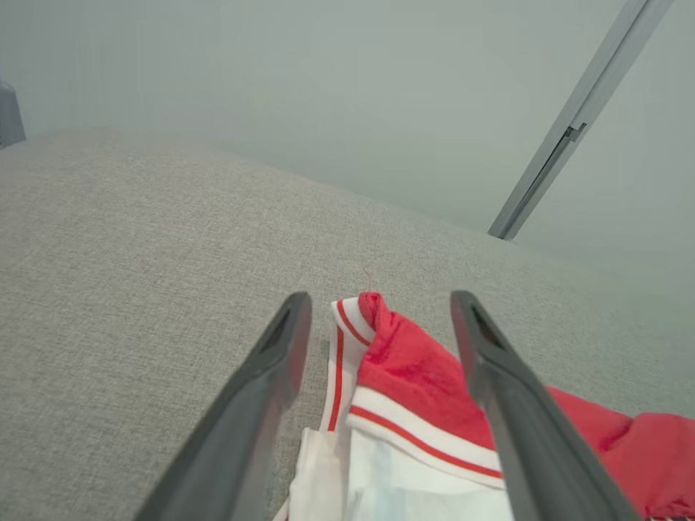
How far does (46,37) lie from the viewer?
2.108 ft

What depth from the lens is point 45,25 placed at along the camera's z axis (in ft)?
2.07

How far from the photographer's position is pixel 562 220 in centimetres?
72.1

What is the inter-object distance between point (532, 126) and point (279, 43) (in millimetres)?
462

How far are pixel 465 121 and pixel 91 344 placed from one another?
2.085 ft

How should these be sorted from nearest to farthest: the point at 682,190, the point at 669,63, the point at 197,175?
the point at 197,175, the point at 669,63, the point at 682,190

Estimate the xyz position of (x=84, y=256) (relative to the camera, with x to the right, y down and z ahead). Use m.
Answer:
(-0.163, -0.002, 0.236)

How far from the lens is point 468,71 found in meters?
0.59

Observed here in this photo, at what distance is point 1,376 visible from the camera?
16.8cm

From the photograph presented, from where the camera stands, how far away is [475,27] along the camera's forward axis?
0.55 meters

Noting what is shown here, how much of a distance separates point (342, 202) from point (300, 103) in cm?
35.1

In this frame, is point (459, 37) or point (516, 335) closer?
point (516, 335)

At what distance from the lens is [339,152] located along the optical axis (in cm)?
69.5

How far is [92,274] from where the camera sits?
0.739 ft

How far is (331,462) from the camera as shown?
0.546 ft

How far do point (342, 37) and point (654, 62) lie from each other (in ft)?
1.74

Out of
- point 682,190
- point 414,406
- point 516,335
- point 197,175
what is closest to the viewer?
point 414,406

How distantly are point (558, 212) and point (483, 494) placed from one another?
2.363 feet

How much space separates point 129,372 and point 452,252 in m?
0.29

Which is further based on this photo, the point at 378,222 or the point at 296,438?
the point at 378,222

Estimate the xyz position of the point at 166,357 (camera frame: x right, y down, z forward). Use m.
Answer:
(-0.093, 0.050, 0.192)

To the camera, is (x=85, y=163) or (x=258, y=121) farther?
(x=258, y=121)

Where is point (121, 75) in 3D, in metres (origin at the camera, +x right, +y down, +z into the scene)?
(-0.392, -0.323, 0.663)
